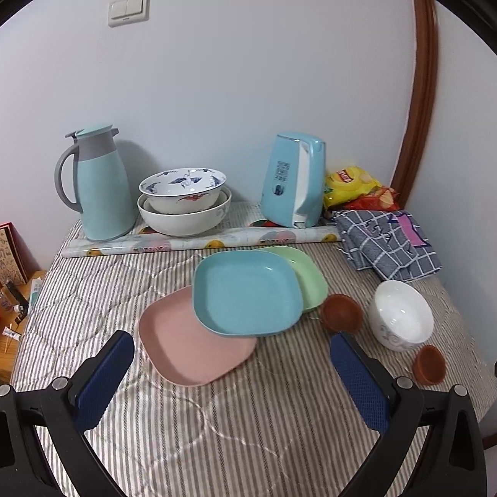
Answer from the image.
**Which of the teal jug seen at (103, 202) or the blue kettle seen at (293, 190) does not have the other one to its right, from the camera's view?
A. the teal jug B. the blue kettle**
B

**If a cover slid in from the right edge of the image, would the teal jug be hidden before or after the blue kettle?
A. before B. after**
B

